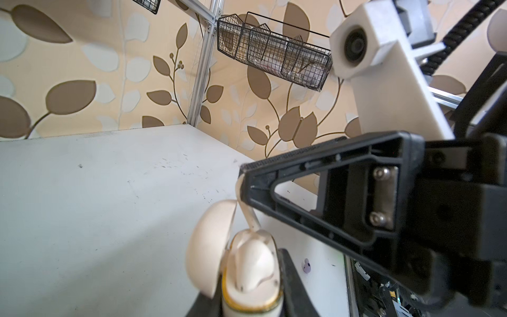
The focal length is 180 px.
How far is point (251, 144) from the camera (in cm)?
78.9
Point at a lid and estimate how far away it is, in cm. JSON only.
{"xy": [198, 248], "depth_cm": 6.6}
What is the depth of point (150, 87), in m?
0.614
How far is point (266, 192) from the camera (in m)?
0.087
